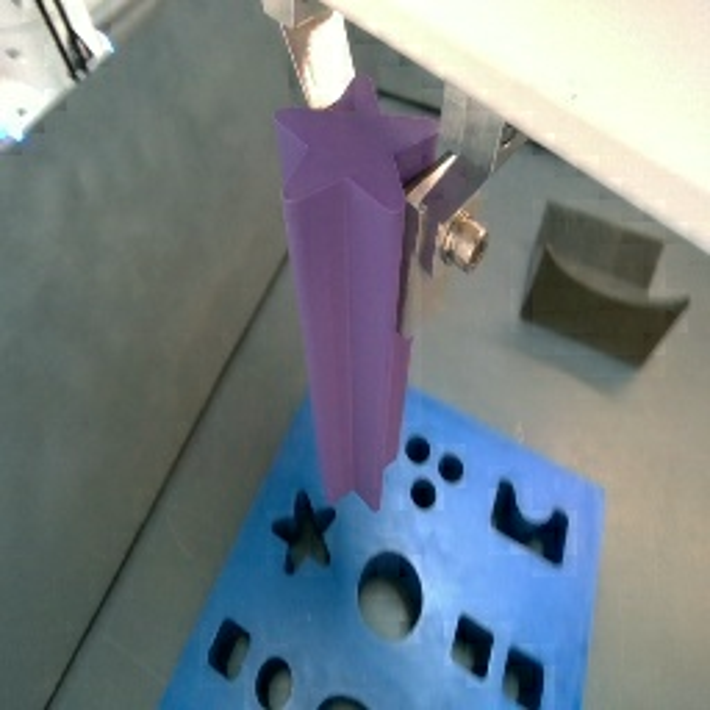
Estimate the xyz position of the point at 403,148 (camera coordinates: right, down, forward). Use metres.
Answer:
(0.015, -0.042, 0.117)

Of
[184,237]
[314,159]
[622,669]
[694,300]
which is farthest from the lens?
[694,300]

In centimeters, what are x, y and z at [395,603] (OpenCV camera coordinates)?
(3.6, 13.7, 32.1)

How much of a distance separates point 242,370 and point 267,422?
52mm

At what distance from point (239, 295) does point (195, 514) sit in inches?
6.42

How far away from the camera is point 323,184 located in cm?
10.7

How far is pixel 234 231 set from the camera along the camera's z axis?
434mm

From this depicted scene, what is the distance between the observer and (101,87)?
35.6cm

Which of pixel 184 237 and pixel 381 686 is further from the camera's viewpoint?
pixel 184 237

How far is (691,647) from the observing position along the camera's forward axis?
31.5 centimetres

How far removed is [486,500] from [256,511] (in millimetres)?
165

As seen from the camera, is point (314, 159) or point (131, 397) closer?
point (314, 159)

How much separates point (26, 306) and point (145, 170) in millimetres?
129

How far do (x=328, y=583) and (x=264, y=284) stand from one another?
0.250 metres

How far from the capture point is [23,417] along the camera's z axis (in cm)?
30.1

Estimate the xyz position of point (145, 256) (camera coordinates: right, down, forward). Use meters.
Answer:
(-0.172, -0.065, 0.370)

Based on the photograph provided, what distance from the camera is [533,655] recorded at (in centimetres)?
26.9

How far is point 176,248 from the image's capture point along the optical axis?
1.279 ft

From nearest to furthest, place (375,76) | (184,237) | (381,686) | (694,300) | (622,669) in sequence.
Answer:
1. (381,686)
2. (622,669)
3. (184,237)
4. (694,300)
5. (375,76)

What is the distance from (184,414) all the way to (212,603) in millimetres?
141

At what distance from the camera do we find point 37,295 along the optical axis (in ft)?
1.027

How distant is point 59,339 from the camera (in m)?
0.321

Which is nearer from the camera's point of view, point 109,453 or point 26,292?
point 26,292
